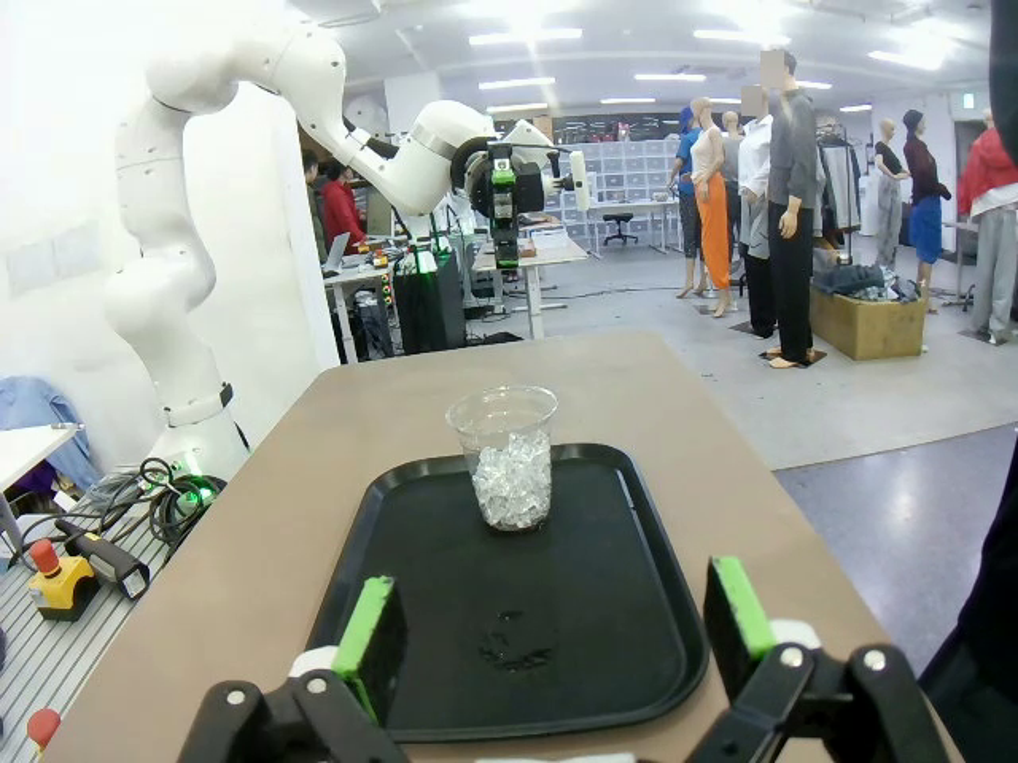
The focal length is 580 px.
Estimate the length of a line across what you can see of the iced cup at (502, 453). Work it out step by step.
True size: about 11.7 cm
Opposite edges: (502, 387), (502, 530)
Size in pixels = 530 - 387 = 143 px
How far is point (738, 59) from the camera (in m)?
4.77
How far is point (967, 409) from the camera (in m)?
2.19
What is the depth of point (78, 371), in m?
1.98
